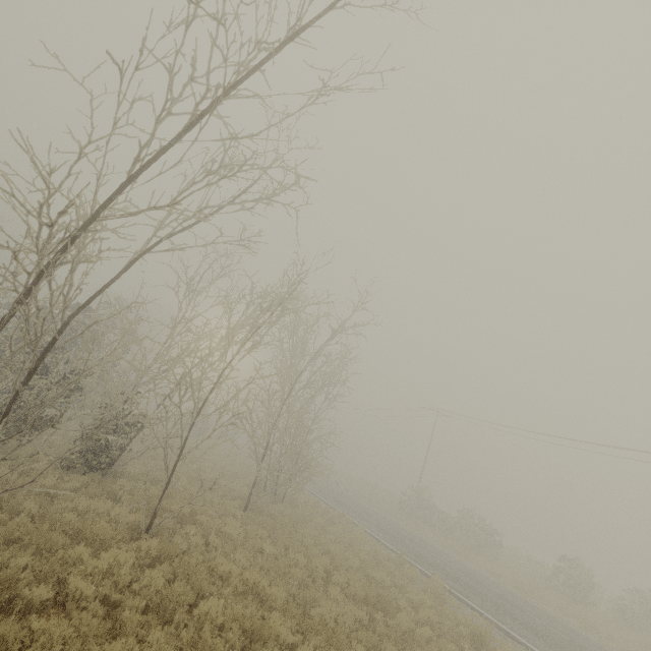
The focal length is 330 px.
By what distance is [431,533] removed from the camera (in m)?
27.3

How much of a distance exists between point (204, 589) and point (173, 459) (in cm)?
1371

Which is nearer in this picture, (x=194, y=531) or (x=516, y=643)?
(x=194, y=531)

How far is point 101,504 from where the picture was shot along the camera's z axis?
9.11 meters

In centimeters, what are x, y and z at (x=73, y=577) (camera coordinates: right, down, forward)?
(-473, 473, 611)

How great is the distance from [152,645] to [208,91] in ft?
32.4

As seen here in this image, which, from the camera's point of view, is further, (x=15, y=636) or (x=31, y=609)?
(x=31, y=609)

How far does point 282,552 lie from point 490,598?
10.9 m

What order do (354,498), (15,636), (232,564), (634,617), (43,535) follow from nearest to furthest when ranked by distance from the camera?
(15,636)
(43,535)
(232,564)
(634,617)
(354,498)

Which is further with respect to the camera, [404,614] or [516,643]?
[516,643]

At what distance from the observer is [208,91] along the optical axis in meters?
5.93

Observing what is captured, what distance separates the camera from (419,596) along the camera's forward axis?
11227mm

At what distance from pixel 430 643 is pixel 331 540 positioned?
6967 mm

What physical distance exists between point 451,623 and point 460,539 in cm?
2475

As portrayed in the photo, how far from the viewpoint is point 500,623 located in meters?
12.7

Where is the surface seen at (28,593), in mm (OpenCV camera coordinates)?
(-5071, 4584, 5566)

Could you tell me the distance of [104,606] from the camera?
6.26 meters

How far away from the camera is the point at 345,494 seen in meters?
32.7

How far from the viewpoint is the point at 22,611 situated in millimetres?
5461

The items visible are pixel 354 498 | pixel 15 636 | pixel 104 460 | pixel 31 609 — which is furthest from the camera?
pixel 354 498

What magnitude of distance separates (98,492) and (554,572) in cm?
2953
